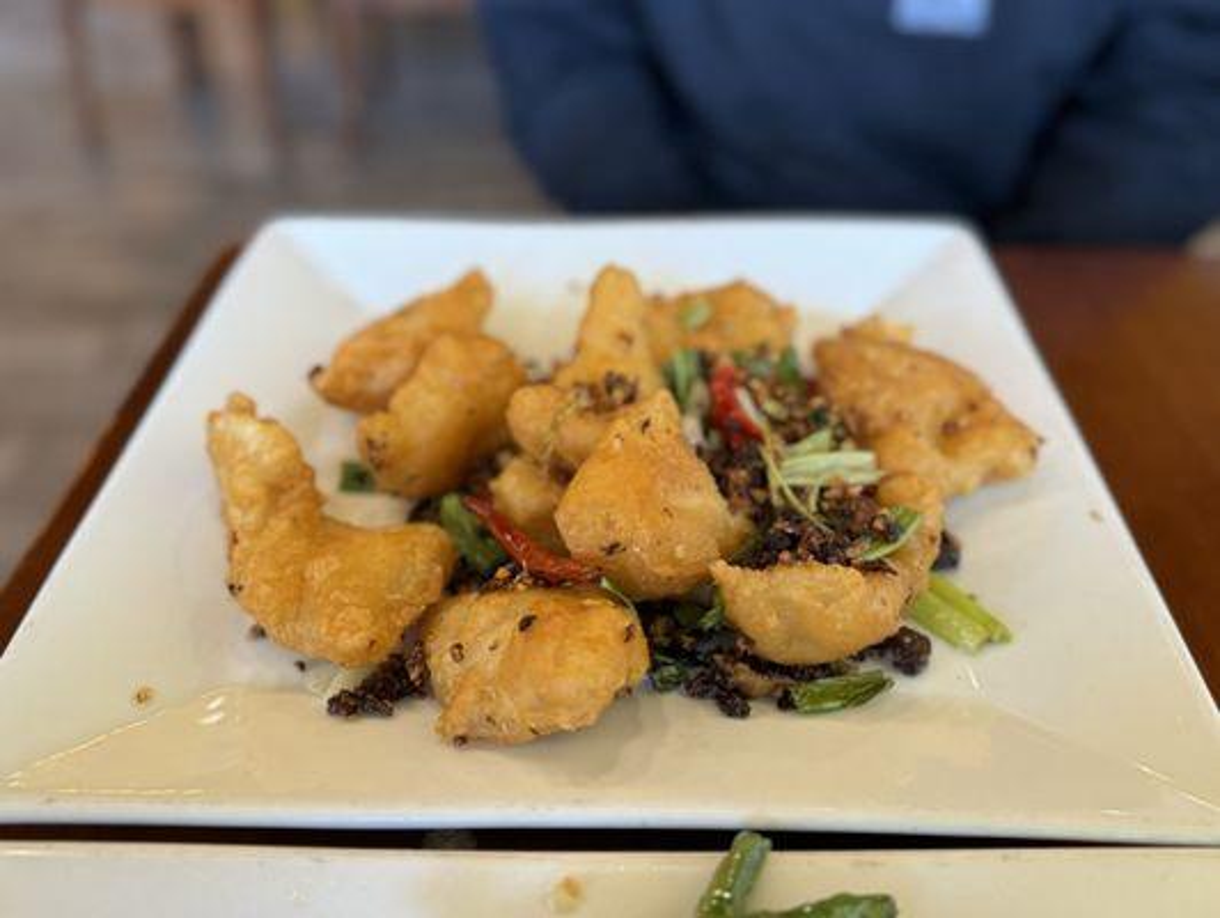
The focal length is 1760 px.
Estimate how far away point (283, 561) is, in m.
0.47
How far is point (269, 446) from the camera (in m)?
0.50
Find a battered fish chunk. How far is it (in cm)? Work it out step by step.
Position in the image: (315, 549)
Opposite edges: (209, 416), (400, 639)
Apparent span = sqrt((400 - 209)**2 + (639 - 416)**2) = 294 px
Actual span ~ 7.8 cm
Depth = focal length * actual span / apparent span = 1760 * 7.8 / 294 = 46.7 cm
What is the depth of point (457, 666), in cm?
44.2
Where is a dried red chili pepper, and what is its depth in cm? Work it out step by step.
Position in the image: (530, 549)
Opposite edges: (464, 501), (592, 581)
Apparent span = sqrt((592 - 464)**2 + (581 - 501)**2) = 151 px
Actual span ~ 4.0 cm
Depth = focal length * actual span / apparent span = 1760 * 4.0 / 151 = 46.6 cm
